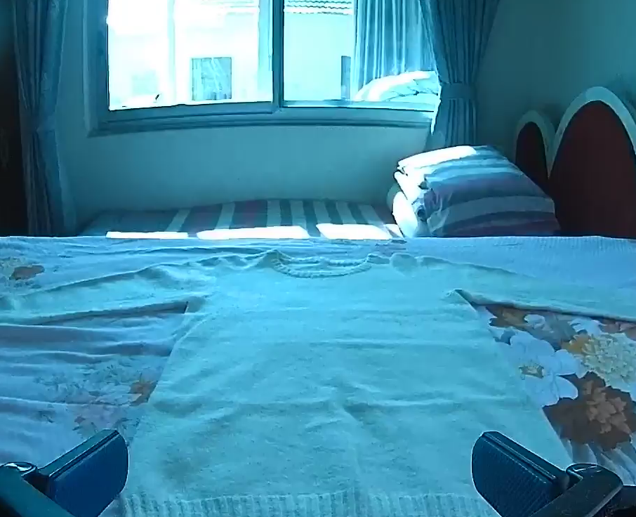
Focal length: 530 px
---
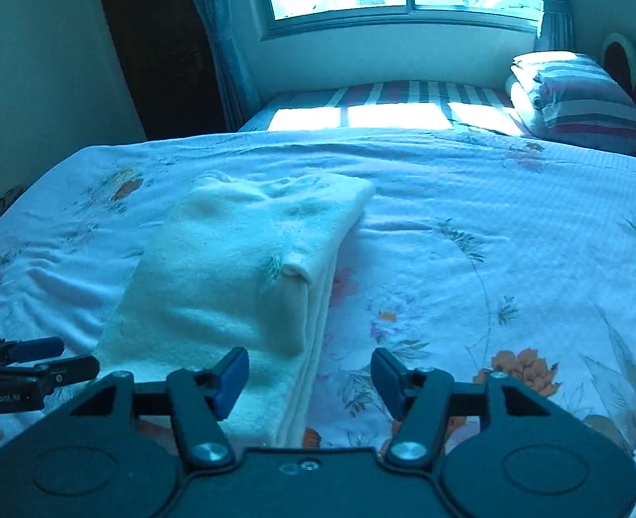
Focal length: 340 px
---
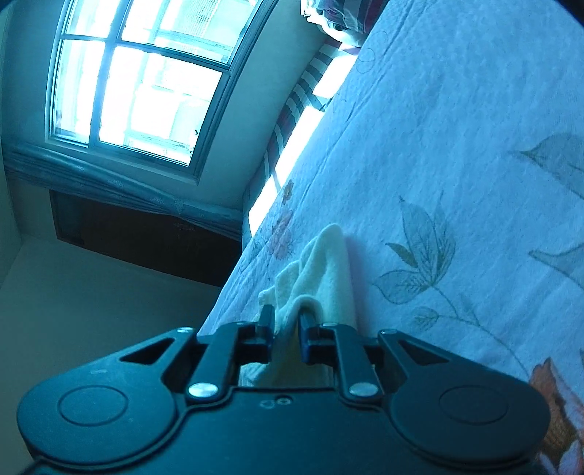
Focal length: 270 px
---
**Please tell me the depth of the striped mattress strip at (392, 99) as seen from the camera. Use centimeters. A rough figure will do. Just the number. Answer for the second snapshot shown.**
147

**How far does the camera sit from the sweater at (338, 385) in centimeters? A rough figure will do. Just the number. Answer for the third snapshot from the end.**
50

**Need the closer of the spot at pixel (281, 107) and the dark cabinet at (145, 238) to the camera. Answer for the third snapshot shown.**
spot at pixel (281, 107)

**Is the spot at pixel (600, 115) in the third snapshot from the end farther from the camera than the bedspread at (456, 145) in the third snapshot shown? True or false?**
true

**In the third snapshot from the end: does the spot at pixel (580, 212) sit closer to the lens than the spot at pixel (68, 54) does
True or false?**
true

